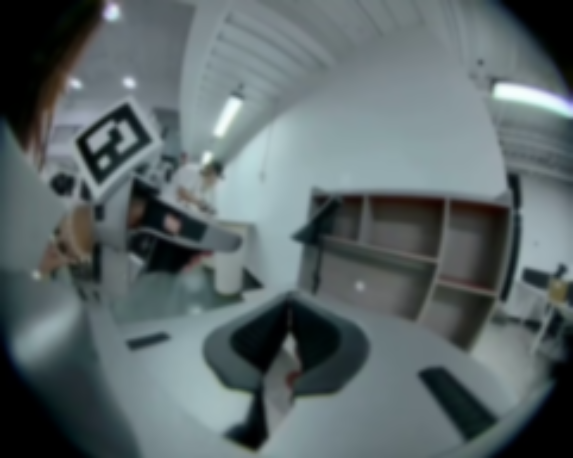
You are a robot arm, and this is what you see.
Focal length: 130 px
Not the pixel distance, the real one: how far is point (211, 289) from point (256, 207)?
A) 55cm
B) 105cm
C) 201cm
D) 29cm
B
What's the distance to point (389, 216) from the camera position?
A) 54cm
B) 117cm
A
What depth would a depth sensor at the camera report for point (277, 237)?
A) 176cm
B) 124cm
B
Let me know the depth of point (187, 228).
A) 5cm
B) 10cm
B
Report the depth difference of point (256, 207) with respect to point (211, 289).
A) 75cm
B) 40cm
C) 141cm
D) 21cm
B
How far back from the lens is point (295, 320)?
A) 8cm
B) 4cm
A
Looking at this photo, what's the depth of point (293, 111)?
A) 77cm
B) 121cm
B
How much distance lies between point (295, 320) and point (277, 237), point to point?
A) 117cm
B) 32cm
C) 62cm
A
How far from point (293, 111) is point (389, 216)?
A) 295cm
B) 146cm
B
